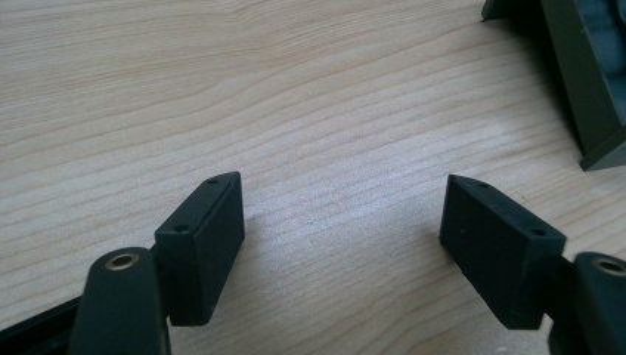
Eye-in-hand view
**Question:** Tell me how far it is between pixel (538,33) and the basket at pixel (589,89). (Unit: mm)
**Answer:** 58 millimetres.

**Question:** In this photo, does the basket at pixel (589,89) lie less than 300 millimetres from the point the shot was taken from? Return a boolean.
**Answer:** True

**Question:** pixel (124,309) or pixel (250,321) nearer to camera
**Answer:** Pixel (124,309).

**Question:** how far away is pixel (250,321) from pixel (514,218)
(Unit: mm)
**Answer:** 77 millimetres.

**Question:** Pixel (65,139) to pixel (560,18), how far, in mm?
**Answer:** 202 millimetres.

